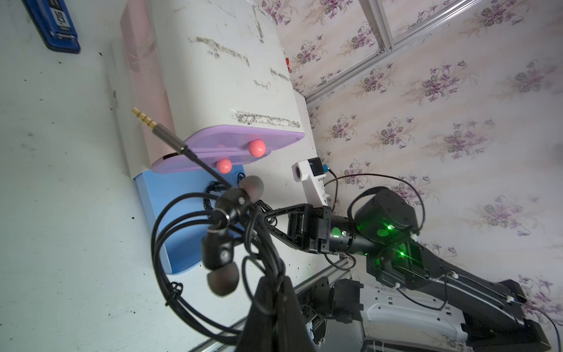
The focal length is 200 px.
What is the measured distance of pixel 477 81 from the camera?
0.651 m

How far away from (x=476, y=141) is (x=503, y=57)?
252 millimetres

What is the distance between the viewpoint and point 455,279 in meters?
0.326

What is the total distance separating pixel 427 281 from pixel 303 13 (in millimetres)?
735

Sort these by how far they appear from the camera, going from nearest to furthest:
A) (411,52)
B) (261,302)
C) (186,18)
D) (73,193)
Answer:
(261,302) → (186,18) → (73,193) → (411,52)

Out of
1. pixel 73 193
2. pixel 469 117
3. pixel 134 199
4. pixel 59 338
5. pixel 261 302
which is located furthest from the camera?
pixel 469 117

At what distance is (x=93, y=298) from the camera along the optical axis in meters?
0.248

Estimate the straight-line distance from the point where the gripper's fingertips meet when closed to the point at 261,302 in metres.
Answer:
0.021

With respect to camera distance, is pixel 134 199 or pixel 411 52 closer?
pixel 134 199

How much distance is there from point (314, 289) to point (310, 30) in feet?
2.617

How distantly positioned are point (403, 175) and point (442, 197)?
13.6 cm

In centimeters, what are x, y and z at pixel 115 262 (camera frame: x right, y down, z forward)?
(-22.5, 11.4, 27.2)

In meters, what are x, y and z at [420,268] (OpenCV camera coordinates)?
(0.226, 0.141, 0.311)

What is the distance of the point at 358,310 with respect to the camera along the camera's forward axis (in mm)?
474

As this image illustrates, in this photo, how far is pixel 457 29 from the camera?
0.692 meters

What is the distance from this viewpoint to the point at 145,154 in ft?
0.883

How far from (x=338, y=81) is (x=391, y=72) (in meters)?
0.216

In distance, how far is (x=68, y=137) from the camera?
26.9 centimetres

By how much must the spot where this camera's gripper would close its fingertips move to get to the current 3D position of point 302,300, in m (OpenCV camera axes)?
(0.067, 0.275, 0.447)

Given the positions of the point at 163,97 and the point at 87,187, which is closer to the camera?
the point at 163,97

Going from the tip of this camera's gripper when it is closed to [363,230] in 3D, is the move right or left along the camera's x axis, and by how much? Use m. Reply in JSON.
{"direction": "right", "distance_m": 0.133}

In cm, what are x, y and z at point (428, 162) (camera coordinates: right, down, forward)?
(54.6, -3.9, 71.5)

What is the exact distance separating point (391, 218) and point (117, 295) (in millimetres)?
386

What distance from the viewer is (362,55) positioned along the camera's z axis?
0.836m

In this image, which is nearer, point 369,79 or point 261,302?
point 261,302

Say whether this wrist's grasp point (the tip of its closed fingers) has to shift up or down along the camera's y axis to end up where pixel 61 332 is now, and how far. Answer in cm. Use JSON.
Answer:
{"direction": "down", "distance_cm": 11.7}

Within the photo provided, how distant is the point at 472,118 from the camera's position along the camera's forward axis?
0.652 meters
